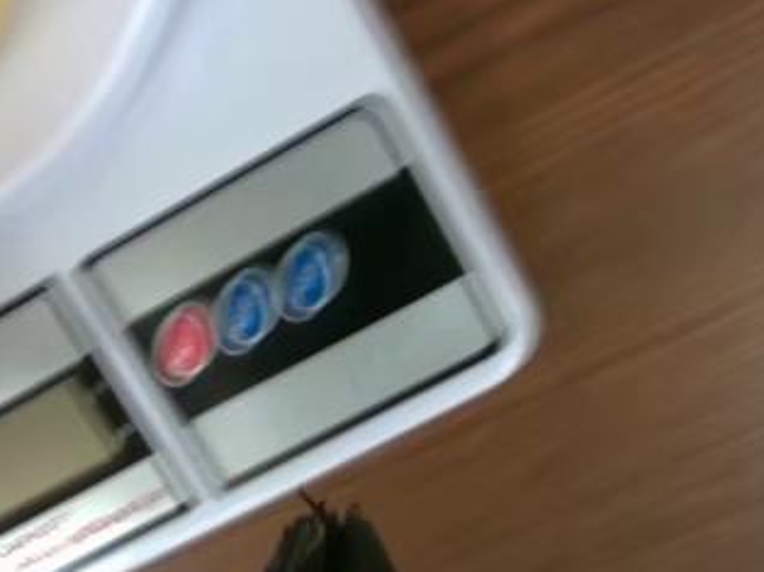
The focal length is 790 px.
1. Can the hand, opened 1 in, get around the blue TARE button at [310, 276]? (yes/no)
Yes
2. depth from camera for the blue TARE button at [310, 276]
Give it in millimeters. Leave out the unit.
155
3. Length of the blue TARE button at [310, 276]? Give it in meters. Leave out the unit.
0.017
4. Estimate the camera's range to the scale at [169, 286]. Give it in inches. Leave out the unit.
6.2
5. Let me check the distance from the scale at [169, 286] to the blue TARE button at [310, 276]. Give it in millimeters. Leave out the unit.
28
